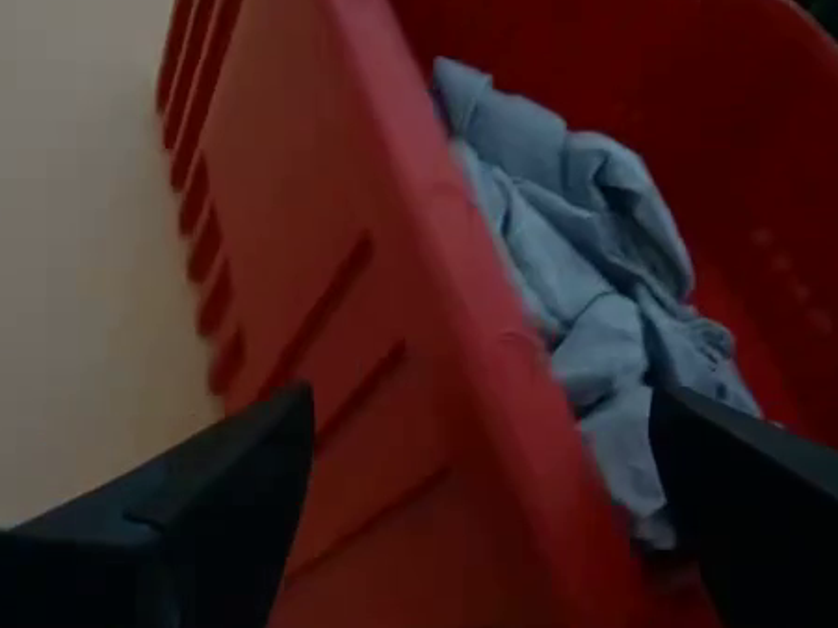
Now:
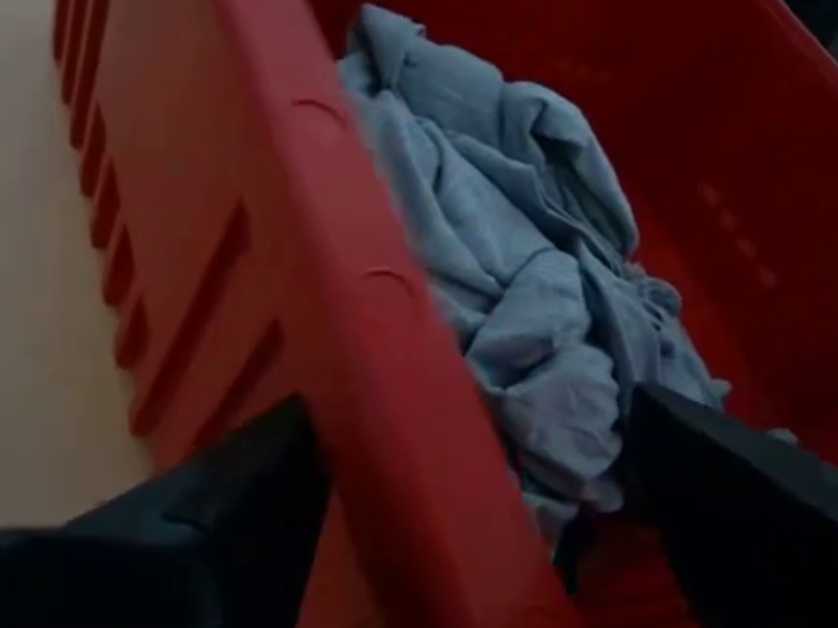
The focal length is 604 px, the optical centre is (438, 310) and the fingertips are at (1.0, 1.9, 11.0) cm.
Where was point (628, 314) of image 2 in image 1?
[685, 357]
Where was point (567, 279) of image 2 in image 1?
[627, 323]
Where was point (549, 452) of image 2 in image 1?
[609, 488]
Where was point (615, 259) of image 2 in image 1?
[672, 301]
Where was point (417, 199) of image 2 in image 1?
[492, 244]
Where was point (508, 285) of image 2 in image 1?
[570, 327]
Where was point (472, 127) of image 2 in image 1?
[538, 174]
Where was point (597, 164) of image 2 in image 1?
[656, 211]
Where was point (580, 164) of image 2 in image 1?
[639, 211]
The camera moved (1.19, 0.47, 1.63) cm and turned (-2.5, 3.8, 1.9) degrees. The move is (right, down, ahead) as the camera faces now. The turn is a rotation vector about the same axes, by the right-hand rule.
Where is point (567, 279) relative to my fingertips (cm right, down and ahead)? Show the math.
In image 1: (627, 323)
Lens distortion: small
Corrected for the turn = (627, 323) rotated by (2.5, -3.8, -1.9) degrees = (584, 291)
Shift in x = 584 - 567 = 17 px
Pixels from centre = 584 - 438 = 146 px
Depth = (focal length * move right - pixels from centre * move ahead) / shift = (604 * 1.19 - 146 * 1.63) / 17 = (718.76 - 237.98) / 17 = 480.78 / 17 = 28.3 cm
Right of the camera = (x - centre x) * depth / focal length = (567 - 438) * 28.3 / 604 = 6.0 cm
Down from the camera = (y - centre y) * depth / focal length = (279 - 310) * 28.3 / 604 = -1.5 cm
From the fingertips = (right, down, depth) - fingertips = (6.0, -1.5, 28.3) - (1.0, 1.9, 11.0) = (5.0, -3.4, 17.3) cm
Between the fingers? no
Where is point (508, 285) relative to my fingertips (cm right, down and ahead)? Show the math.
In image 1: (570, 327)
Lens distortion: small
Corrected for the turn = (570, 327) rotated by (2.5, -3.8, -1.9) degrees = (529, 297)
Shift in x = 529 - 508 = 21 px
Pixels from centre = 529 - 438 = 91 px
Depth = (focal length * move right - pixels from centre * move ahead) / shift = (604 * 1.19 - 91 * 1.63) / 21 = (718.76 - 148.33) / 21 = 570.43 / 21 = 27.2 cm
Right of the camera = (x - centre x) * depth / focal length = (508 - 438) * 27.2 / 604 = 3.2 cm
Down from the camera = (y - centre y) * depth / focal length = (285 - 310) * 27.2 / 604 = -1.1 cm
From the fingertips = (right, down, depth) - fingertips = (3.2, -1.1, 27.2) - (1.0, 1.9, 11.0) = (2.2, -3.0, 16.2) cm
Between the fingers? no
